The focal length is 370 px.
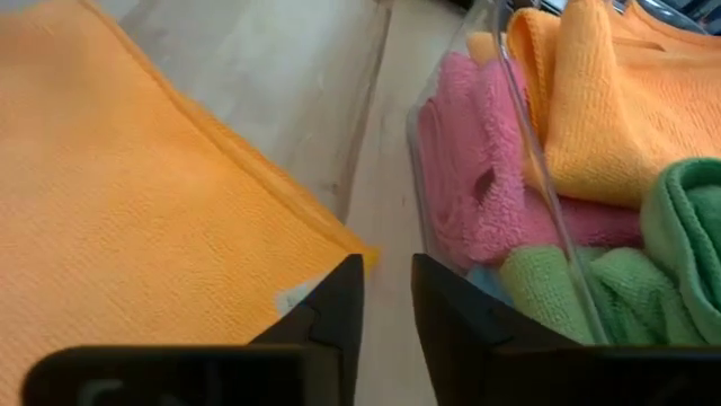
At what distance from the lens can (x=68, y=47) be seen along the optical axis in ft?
0.55

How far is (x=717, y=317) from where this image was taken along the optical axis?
0.10 meters

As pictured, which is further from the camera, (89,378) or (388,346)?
(388,346)

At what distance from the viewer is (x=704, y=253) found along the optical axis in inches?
4.25

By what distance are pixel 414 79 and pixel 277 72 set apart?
100 mm

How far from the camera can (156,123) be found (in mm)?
167

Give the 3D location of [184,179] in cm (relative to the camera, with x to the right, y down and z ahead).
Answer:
(-7.5, -1.1, 15.9)

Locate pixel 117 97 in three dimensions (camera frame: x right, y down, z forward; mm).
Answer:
(-109, -49, 165)

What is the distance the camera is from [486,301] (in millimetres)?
75

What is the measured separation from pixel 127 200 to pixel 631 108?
20.9 centimetres

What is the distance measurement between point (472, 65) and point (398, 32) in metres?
0.12

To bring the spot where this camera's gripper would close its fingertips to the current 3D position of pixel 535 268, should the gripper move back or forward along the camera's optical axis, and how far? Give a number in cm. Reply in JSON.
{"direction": "forward", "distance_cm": 2.9}

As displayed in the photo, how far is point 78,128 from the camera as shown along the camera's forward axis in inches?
5.96

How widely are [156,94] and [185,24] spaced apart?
5.5 cm

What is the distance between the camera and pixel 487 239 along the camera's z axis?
0.15 m

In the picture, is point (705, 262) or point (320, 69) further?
point (320, 69)

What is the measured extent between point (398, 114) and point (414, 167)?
0.04 metres

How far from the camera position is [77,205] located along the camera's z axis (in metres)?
0.14

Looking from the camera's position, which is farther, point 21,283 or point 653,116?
point 653,116

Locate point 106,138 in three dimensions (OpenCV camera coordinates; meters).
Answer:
(-0.106, -0.029, 0.154)

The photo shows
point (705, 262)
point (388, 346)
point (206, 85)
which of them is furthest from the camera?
point (206, 85)

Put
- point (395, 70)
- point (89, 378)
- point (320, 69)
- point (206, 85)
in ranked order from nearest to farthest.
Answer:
point (89, 378)
point (206, 85)
point (320, 69)
point (395, 70)

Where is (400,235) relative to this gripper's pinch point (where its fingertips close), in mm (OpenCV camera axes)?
(12, -3, 82)

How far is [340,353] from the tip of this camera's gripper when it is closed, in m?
0.06

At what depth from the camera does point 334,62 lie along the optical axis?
0.775ft

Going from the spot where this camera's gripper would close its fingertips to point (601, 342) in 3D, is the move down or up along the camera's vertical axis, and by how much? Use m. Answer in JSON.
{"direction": "down", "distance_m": 0.025}

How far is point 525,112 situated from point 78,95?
19.1 centimetres
